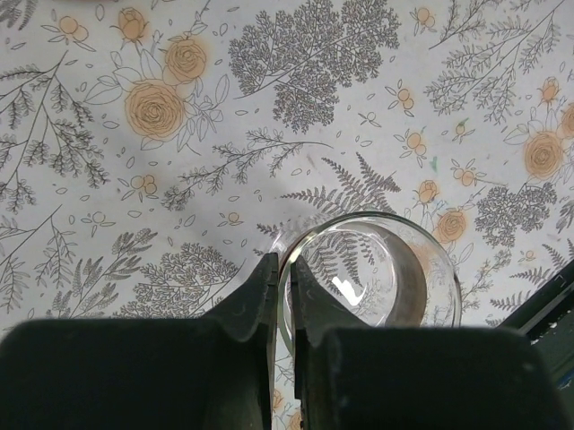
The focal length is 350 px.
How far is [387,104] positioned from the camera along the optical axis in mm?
273

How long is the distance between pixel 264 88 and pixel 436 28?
144 mm

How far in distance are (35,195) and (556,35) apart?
1.391 feet

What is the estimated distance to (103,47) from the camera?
0.749 ft

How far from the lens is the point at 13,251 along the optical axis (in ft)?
0.78

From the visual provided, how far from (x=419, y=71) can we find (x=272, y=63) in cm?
11.7

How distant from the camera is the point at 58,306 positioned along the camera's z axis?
250 mm

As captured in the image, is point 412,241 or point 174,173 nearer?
point 412,241

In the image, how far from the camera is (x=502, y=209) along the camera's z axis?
309 mm

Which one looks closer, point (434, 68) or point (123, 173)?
point (123, 173)

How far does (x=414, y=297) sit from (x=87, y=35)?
0.26 m

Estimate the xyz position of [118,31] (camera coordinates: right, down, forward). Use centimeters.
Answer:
(-11.2, -12.3, 22.9)

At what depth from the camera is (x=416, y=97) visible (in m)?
0.28

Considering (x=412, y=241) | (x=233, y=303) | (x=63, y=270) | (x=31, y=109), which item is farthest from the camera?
(x=63, y=270)

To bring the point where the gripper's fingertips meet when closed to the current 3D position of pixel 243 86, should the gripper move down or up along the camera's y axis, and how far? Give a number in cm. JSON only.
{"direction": "up", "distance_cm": 11.4}

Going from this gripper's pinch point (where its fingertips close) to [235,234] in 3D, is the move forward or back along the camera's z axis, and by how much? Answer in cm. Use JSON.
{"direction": "forward", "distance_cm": 11.7}

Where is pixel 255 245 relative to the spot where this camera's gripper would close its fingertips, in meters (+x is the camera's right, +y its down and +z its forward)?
(-0.024, 0.002, 0.122)

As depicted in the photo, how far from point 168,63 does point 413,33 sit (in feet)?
0.60

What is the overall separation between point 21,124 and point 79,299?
125 mm

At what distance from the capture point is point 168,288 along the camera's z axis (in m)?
0.26

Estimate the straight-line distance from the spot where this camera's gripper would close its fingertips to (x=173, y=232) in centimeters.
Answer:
13.6

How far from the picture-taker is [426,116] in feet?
0.92

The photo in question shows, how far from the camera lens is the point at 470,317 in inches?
12.68

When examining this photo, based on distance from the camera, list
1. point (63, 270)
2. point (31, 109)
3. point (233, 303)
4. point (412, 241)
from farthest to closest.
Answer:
1. point (63, 270)
2. point (31, 109)
3. point (412, 241)
4. point (233, 303)

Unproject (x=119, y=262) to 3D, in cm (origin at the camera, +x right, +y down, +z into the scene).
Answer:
(-12.3, 3.3, 25.4)

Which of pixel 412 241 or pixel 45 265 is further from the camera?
pixel 45 265

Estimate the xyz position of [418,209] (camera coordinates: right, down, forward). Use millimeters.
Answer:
(109, -8, 293)
